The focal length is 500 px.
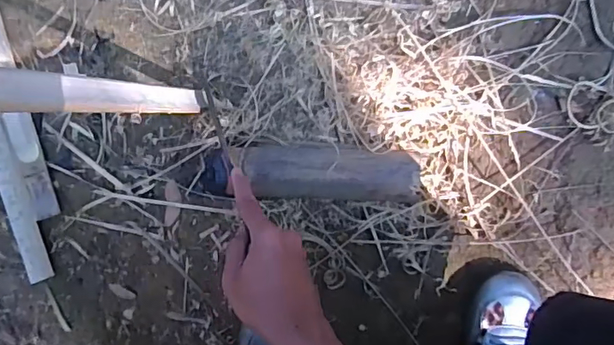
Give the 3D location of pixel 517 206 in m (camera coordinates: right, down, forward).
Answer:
(0.245, 0.039, 0.576)

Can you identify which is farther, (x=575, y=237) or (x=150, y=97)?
(x=575, y=237)

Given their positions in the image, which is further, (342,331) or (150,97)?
(342,331)

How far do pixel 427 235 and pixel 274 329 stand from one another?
0.27 meters

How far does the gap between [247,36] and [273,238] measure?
28.0cm

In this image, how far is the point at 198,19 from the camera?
0.60 metres

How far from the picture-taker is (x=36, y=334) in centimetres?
63.2

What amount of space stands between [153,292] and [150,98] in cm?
27.8

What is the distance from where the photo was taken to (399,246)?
600 millimetres

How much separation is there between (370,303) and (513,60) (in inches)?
13.22

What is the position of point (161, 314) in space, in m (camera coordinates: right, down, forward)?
(-0.183, 0.178, 0.622)

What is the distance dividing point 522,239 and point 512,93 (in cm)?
17.3

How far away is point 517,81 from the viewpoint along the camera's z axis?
22.76 inches

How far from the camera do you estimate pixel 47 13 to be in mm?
612

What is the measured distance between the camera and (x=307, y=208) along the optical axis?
1.966ft

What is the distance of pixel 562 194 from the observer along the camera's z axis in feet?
1.94

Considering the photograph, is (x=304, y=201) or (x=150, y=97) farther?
(x=304, y=201)

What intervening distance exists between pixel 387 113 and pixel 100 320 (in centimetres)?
44.0

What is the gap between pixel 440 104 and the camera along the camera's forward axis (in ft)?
1.88

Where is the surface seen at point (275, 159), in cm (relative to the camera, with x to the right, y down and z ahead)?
(-3.6, -1.5, 56.8)

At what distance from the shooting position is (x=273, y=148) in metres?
0.57
